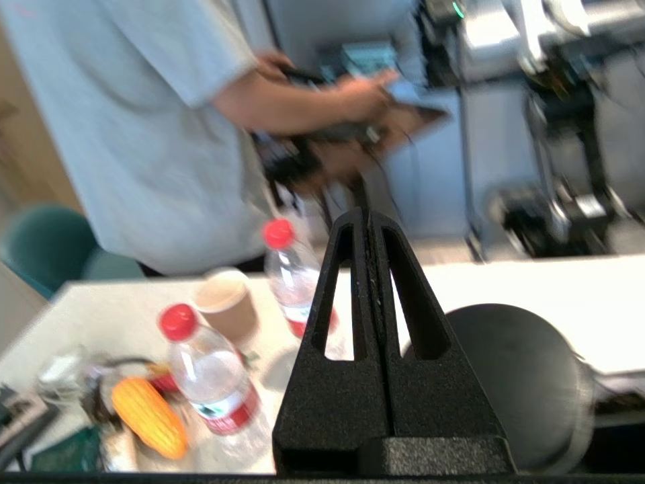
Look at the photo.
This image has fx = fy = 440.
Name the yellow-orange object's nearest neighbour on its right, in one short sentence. A clear plastic bottle with a red cap is right next to it.
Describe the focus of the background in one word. Blurry
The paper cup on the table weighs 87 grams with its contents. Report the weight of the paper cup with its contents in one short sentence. The paper cup with its contents weighs 87 grams.
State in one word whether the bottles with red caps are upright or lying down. Upright
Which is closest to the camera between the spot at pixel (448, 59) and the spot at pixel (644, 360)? spot at pixel (644, 360)
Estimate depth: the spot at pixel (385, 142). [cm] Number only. 113.5
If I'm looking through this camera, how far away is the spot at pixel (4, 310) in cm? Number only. 184.4
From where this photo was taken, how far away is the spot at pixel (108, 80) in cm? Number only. 64.7
